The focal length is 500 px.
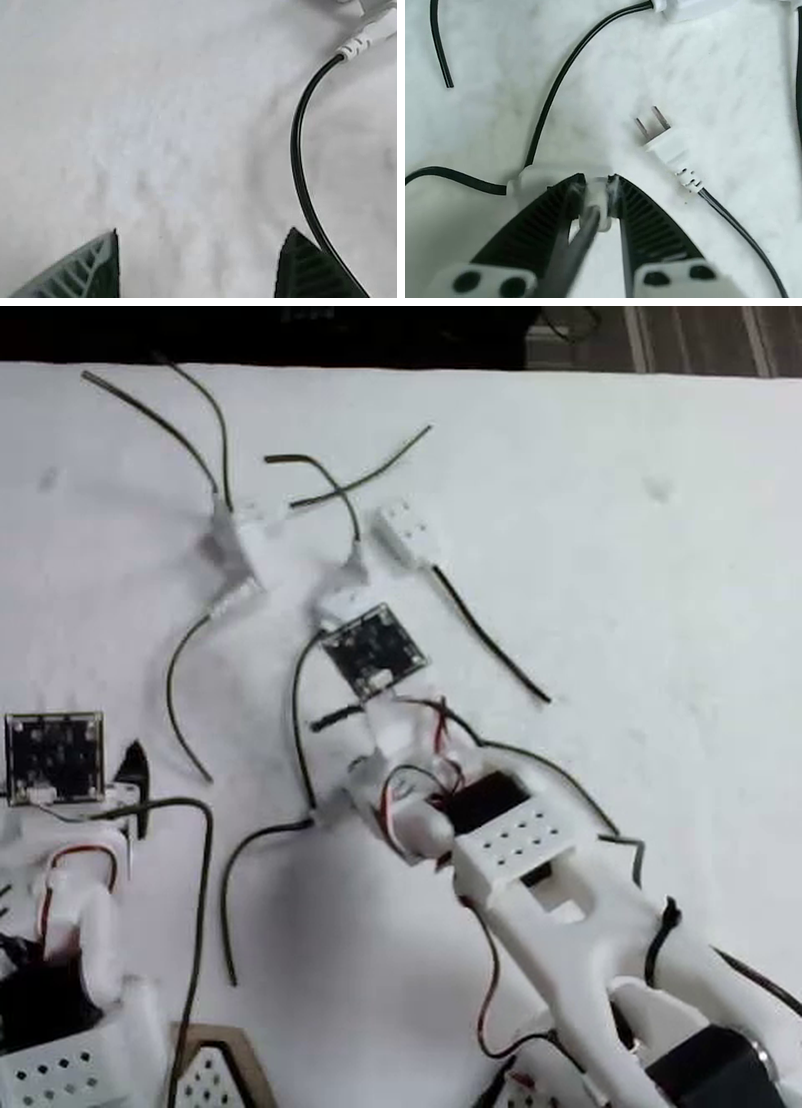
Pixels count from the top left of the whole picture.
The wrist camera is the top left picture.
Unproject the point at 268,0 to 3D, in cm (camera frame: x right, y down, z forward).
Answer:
(4.0, -8.6, 29.4)

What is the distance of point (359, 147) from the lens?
0.230 m

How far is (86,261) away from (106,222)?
11.4cm

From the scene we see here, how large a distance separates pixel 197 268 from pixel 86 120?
0.104m

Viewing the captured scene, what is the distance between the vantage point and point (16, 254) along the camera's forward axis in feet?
0.734

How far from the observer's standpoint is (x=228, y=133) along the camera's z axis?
0.802 feet

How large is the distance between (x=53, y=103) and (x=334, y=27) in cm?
15.8

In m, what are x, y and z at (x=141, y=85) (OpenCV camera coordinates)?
(-0.031, -0.035, 0.272)

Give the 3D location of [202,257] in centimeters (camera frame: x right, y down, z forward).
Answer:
(0.2, 4.6, 21.0)

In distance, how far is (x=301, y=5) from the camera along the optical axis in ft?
0.942

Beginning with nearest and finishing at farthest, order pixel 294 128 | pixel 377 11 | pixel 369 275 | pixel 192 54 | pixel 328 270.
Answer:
1. pixel 328 270
2. pixel 369 275
3. pixel 294 128
4. pixel 377 11
5. pixel 192 54

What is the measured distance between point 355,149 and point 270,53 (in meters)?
0.072

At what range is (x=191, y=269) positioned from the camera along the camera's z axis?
0.683 feet

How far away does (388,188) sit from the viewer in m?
0.217

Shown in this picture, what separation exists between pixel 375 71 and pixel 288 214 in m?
0.089

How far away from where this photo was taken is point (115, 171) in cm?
24.2

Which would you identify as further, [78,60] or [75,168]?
[78,60]

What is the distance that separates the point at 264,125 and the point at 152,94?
0.063 meters

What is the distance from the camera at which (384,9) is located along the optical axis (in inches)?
9.52

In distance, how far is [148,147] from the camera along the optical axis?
247 mm

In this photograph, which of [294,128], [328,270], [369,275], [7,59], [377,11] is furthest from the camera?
[7,59]

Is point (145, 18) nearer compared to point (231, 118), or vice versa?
point (231, 118)

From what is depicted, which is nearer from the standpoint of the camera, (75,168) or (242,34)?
(75,168)
